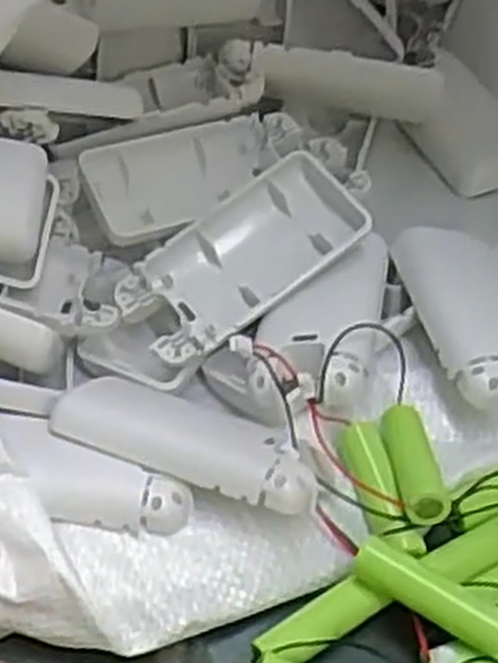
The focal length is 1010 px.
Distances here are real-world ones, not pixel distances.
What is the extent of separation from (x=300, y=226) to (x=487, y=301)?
0.08m

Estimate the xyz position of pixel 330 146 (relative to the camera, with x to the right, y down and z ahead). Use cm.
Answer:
(3.5, -7.9, 44.2)

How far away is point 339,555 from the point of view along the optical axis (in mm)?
334

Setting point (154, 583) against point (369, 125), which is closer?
point (154, 583)

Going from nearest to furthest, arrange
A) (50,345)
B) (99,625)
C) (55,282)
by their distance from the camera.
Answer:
(99,625) → (50,345) → (55,282)

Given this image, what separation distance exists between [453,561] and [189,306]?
0.14 metres

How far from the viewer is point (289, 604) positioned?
0.33 metres

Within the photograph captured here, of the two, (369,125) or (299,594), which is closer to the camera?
(299,594)

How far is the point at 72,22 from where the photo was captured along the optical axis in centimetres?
39.0

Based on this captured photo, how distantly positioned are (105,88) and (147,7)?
3.8 cm

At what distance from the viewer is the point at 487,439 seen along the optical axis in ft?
1.18

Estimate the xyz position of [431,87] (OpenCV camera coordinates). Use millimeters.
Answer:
(78, -105, 449)

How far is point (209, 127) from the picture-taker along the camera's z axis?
426 mm

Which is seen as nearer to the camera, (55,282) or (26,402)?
(26,402)

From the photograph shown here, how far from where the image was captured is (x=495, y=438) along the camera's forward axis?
1.172 feet

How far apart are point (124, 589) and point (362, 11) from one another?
29.2 centimetres

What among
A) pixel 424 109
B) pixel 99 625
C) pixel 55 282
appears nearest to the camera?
pixel 99 625

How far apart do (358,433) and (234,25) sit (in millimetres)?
195

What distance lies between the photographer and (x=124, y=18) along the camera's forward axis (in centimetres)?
42.0

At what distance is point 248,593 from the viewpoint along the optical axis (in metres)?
0.32

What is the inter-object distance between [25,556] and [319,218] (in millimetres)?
176

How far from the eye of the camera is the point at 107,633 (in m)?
0.30

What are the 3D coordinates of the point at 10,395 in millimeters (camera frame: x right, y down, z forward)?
(-84, 23, 351)
